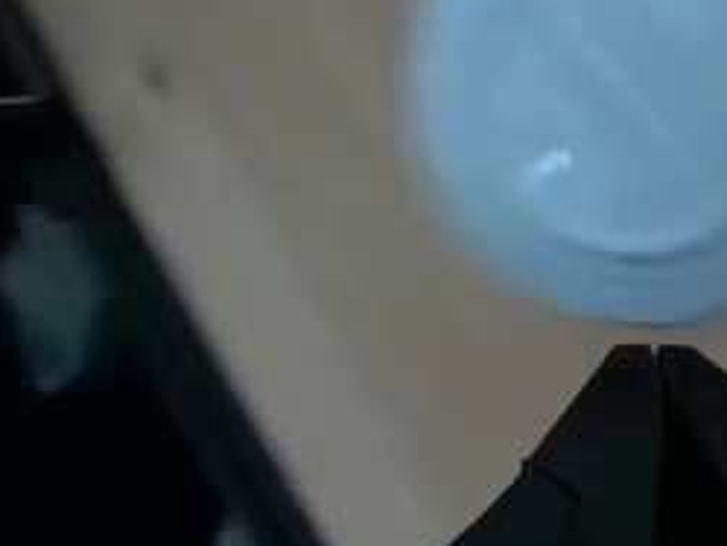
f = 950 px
nearer of the spot at (94,59) and the spot at (588,456): The spot at (588,456)
the spot at (278,246) depth estimate: 23.3 cm
further back: the spot at (18,340) or the spot at (214,89): The spot at (18,340)
